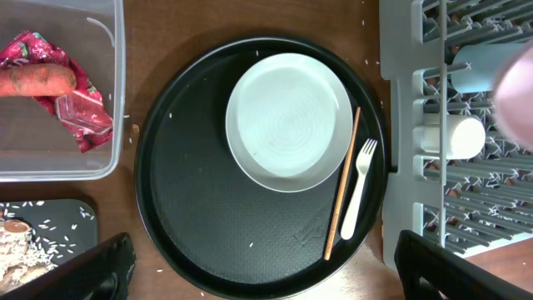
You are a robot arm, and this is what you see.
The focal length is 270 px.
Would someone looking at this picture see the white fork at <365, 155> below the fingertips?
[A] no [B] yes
[A] no
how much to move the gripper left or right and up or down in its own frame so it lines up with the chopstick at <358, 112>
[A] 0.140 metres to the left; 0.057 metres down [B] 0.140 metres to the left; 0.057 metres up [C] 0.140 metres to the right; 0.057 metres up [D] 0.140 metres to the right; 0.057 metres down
[D] 0.140 metres to the right; 0.057 metres down
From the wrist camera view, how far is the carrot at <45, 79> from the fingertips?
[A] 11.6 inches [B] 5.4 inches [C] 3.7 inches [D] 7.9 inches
[A] 11.6 inches
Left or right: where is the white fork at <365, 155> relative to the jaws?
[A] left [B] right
[B] right
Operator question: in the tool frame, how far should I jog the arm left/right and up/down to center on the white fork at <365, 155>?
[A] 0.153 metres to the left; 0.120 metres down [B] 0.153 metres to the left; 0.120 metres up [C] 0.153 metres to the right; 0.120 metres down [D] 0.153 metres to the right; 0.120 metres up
[C] 0.153 metres to the right; 0.120 metres down
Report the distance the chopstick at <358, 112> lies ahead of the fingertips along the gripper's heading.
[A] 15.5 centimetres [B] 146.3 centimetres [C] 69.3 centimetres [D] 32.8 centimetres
[D] 32.8 centimetres
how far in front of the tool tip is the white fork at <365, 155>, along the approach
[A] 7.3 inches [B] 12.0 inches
[B] 12.0 inches
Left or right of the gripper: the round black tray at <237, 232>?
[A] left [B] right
[A] left
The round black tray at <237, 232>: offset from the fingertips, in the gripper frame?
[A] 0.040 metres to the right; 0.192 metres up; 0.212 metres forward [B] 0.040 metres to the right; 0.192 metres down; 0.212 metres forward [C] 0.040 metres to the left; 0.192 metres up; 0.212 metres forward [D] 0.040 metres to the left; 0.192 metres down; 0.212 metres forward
[D] 0.040 metres to the left; 0.192 metres down; 0.212 metres forward
